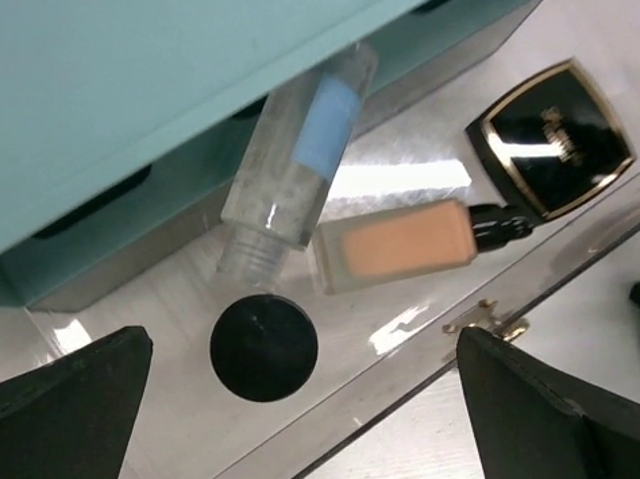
The side of the image the black round compact at 263,347 must move toward to reach the black square compact at 551,136 is the right.
Relative to the black round compact at 263,347, the tan tube at 403,246 is, in the camera's directions, 59 millimetres right, 43 millimetres up and 15 millimetres forward.
